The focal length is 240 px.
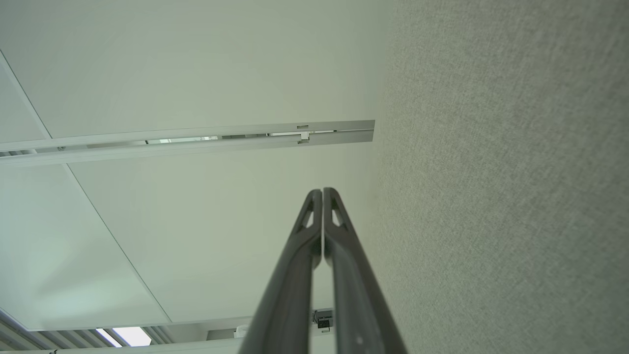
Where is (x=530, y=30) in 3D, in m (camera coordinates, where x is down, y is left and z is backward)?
(-0.078, -0.115, -0.124)

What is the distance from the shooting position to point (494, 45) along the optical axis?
0.148m

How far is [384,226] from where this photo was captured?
353mm

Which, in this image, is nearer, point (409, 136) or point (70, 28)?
point (409, 136)

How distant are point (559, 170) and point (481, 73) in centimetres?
8.0

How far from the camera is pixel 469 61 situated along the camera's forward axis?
0.170 meters

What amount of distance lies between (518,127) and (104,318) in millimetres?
1680

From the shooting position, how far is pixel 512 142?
0.459 ft

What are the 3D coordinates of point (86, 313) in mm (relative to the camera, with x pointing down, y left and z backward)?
(659, 1081, -1107)

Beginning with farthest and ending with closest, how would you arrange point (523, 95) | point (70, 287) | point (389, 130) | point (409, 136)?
point (70, 287) → point (389, 130) → point (409, 136) → point (523, 95)

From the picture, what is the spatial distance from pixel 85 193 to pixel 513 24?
1.092m

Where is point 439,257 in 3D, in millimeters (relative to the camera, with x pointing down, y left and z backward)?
(75, -115, -221)

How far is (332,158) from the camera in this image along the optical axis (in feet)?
2.668

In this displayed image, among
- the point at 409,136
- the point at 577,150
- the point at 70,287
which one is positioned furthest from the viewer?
the point at 70,287

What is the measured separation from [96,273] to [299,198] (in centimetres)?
90.1

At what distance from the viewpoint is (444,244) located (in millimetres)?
211

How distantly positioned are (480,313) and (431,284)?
0.201ft

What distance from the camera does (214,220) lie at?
35.52 inches

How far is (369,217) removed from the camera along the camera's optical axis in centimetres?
44.0

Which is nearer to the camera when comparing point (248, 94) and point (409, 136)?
point (409, 136)

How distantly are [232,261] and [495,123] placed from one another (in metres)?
1.070

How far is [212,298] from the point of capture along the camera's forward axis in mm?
1149

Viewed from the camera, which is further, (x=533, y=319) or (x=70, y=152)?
(x=70, y=152)
